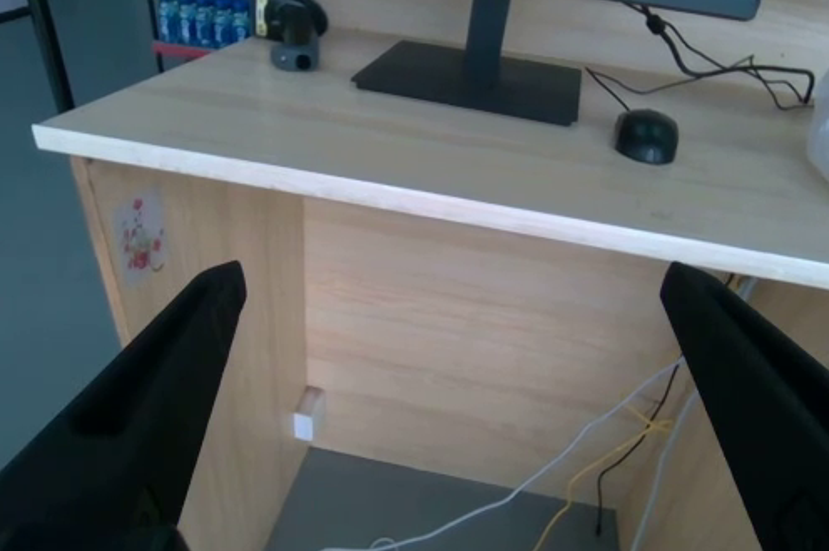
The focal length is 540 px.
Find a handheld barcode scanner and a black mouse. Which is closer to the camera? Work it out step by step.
Handheld barcode scanner: at (298, 32), depth ≈ 55.4 cm
Black mouse: at (647, 136), depth ≈ 44.7 cm
Comparison: 44.7 < 55.4
Answer: black mouse
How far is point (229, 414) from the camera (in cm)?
77.5
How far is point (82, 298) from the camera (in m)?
1.526
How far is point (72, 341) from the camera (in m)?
1.448
